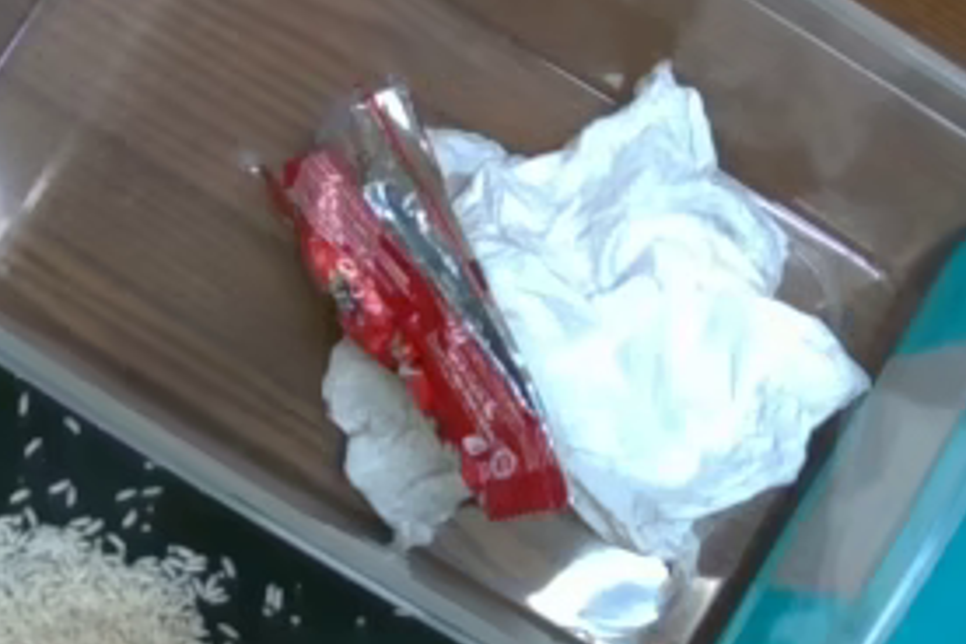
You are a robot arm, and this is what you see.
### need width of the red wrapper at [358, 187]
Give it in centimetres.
4.0 centimetres

